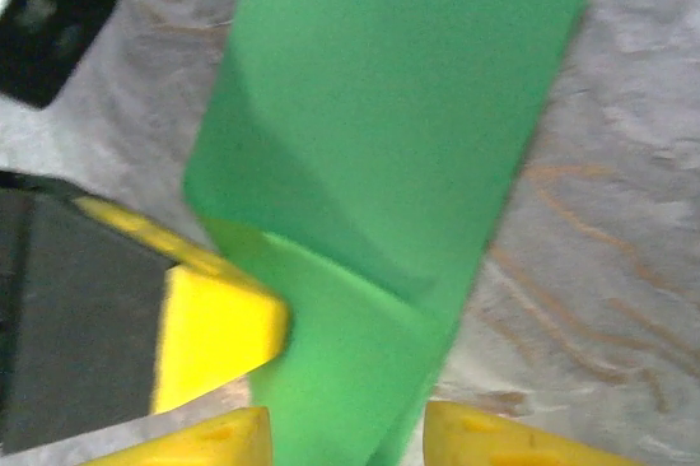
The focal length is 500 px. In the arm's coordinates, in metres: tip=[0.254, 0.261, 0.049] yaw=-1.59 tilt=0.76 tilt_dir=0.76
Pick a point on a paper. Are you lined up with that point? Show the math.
Paper: pixel (406, 125)
Spot straight below the gripper: (424, 392)
Offset right in the image ~ -0.002 m
Offset up in the image ~ 0.066 m
Image right, in the arm's axes = (cos(yaw), sin(yaw)) = (cos(-1.59), sin(-1.59)) = (-0.019, -1.000)
Image up, in the arm's axes = (-sin(yaw), cos(yaw)) = (1.000, -0.019)
Move = offset right * image right + offset up * image up = -0.002 * (-0.019, -1.000) + 0.066 * (1.000, -0.019) = (0.066, 0.001) m
New position = tip + move = (0.254, 0.261) + (0.066, 0.001) = (0.320, 0.262) m
Length of the move = sqrt(0.066**2 + 0.001**2) = 0.066 m
Lined up (within 0.02 m)? 0.066 >= 0.02, so no
